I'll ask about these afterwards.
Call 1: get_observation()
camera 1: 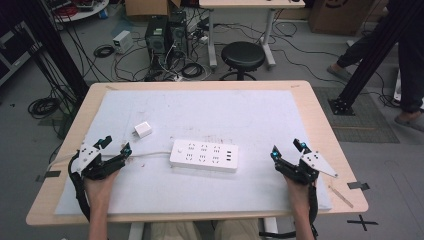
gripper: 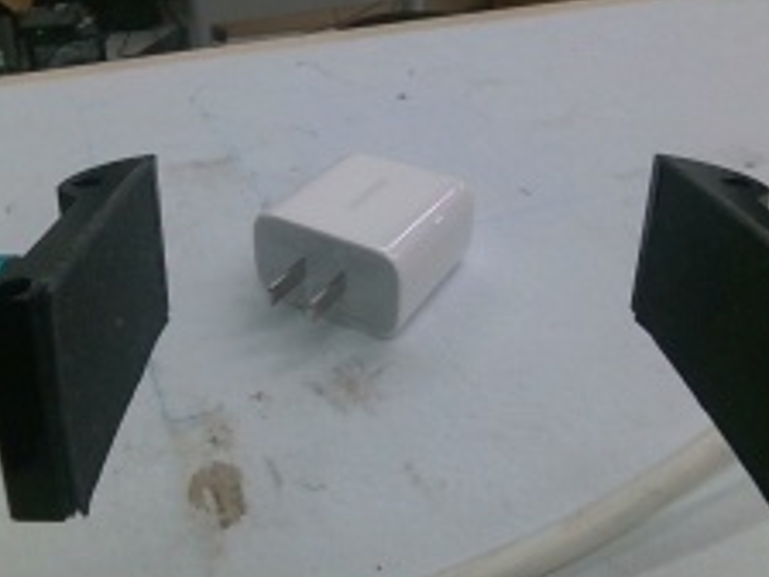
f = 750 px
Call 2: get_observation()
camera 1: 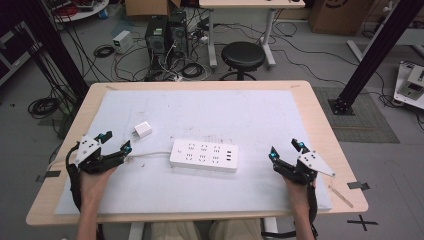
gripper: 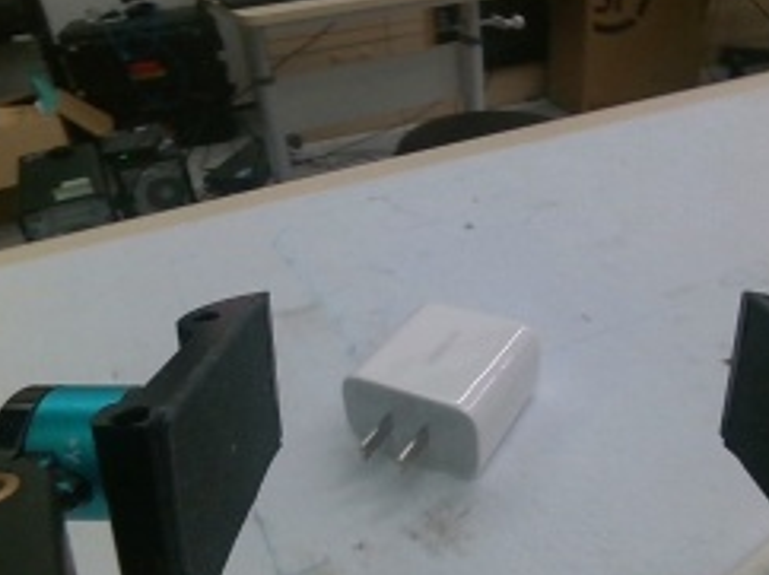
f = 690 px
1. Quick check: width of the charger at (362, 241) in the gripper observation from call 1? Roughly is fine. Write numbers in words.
five centimetres
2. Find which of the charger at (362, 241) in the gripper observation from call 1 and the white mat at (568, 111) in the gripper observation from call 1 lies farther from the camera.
the white mat
